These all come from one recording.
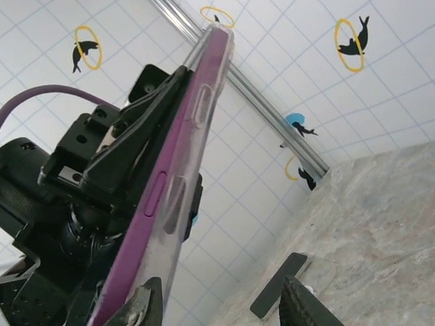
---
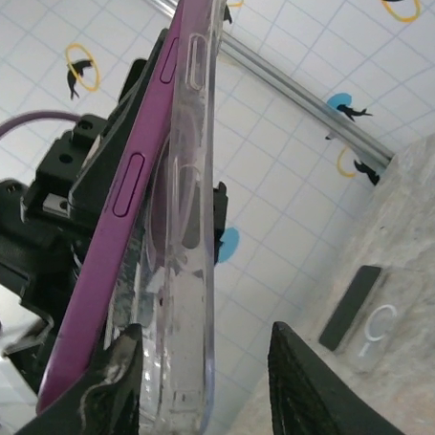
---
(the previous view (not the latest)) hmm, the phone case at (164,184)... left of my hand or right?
left
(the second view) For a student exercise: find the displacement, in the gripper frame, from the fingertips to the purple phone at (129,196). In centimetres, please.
1.9 to the left / 3.5 up / 1.3 forward
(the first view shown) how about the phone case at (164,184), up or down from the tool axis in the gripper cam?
up
